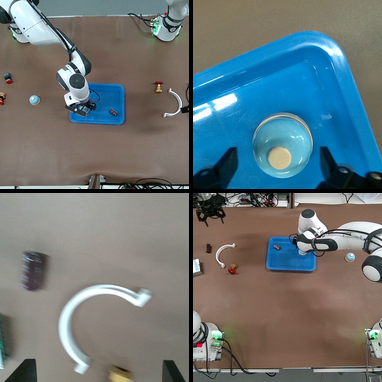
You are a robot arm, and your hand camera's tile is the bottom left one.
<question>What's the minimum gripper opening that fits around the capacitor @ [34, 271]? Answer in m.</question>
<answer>0.039 meters</answer>
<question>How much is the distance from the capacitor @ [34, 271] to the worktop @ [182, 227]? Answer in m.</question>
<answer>0.244 meters</answer>
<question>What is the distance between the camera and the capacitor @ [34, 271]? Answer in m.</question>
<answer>0.347 meters</answer>
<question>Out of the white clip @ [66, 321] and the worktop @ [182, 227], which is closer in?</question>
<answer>The worktop</answer>
